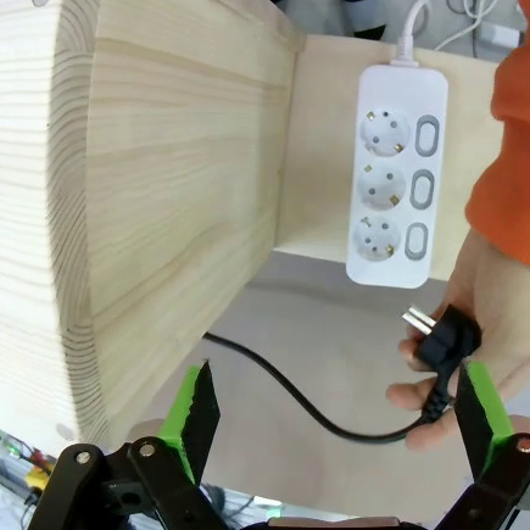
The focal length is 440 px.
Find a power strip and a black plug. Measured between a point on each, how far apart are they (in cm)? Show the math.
Power strip: pixel (403, 99), depth ≈ 32.0 cm
Black plug: pixel (461, 342), depth ≈ 25.1 cm
Difference across the image ≈ 17.1 cm
Depth difference = 32.0 − 25.1 = 6.9 cm
Total distance = √(difference across the image² + depth difference²) = √(17.1² + 6.9²) = 18.4 cm
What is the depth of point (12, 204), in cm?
10.5
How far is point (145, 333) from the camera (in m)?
0.175
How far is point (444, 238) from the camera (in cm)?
38.6
